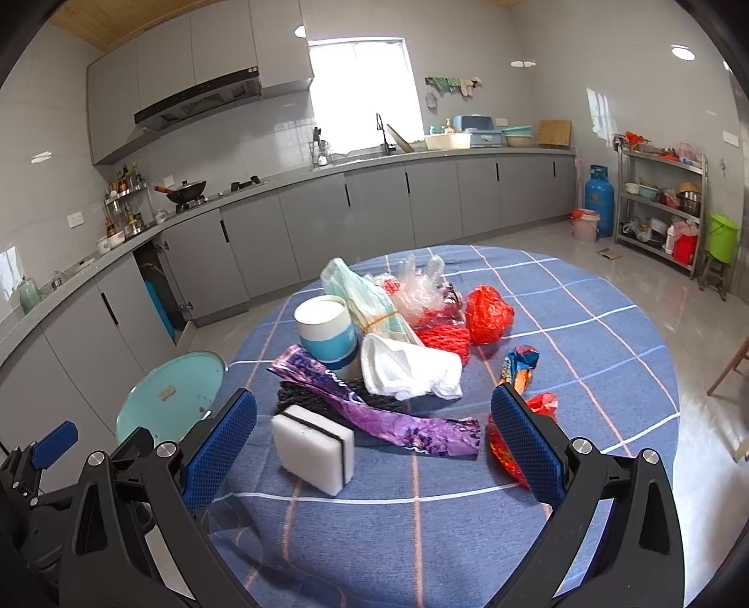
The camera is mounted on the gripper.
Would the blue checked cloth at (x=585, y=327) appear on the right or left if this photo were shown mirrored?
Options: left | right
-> left
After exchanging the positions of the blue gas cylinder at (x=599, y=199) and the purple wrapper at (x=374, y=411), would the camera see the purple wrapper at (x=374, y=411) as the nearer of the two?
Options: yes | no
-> no
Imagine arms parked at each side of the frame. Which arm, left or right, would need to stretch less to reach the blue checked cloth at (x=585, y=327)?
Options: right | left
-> right
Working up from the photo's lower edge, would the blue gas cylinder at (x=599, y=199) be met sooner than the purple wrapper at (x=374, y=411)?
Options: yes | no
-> no
